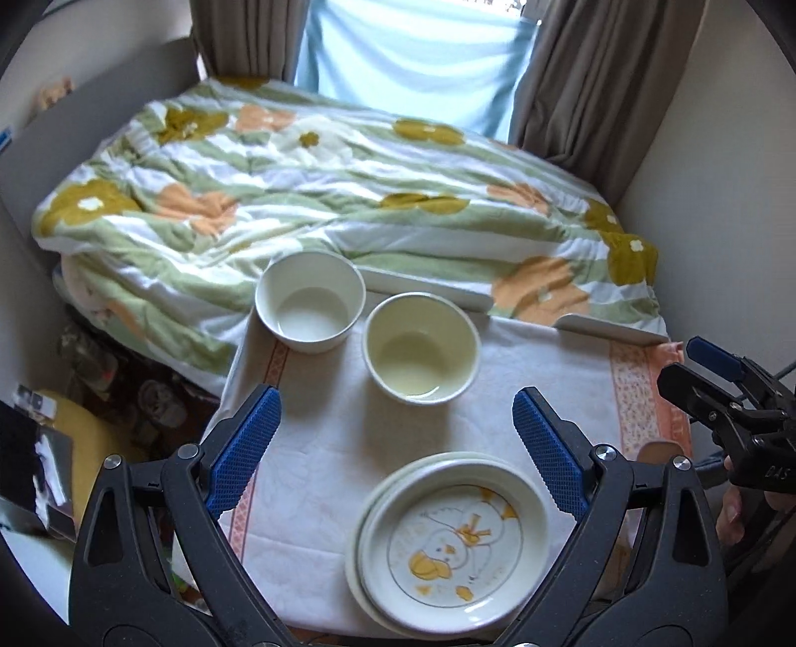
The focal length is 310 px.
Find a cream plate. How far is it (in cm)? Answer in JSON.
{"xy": [451, 549], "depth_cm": 20.9}
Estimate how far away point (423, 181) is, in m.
0.819
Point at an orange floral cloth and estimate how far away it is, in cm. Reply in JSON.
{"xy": [208, 212], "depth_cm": 65.3}
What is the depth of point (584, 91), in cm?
83.1
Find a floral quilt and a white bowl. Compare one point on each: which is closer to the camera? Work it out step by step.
Floral quilt: pixel (167, 228), depth ≈ 52.4 cm
White bowl: pixel (421, 347), depth ≈ 33.6 cm
Compare the depths: 33.6 < 52.4
Answer: white bowl
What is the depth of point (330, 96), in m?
1.205
